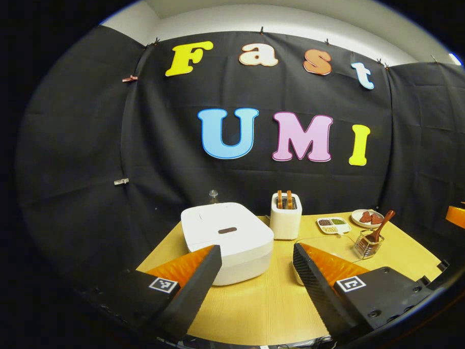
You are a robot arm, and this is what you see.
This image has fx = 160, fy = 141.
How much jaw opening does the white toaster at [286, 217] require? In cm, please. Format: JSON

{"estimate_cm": 11.9}

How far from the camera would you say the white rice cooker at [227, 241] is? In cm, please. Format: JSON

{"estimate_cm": 35.6}

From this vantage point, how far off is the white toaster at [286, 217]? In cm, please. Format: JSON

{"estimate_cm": 58.9}

